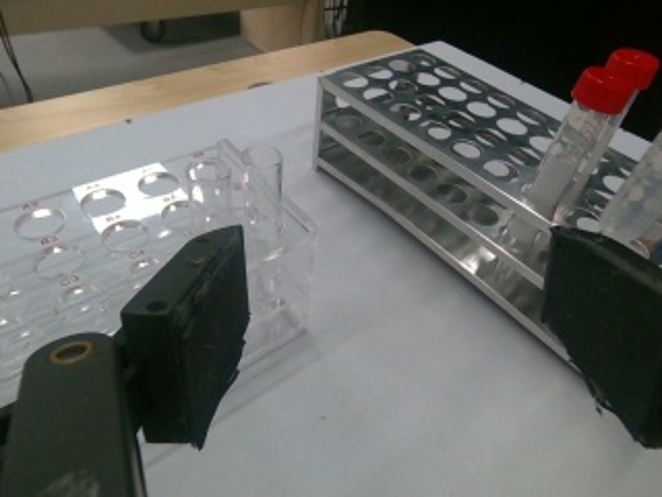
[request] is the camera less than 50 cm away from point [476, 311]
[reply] Yes.
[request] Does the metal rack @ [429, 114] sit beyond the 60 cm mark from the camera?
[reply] No.
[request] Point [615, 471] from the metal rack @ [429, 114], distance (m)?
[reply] 0.208 m or so.
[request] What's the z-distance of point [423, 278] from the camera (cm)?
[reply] I'd say 27.5 cm.
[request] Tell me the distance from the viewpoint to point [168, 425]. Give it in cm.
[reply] Somewhere near 7.1 cm.
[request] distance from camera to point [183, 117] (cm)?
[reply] 37.6 cm or so.
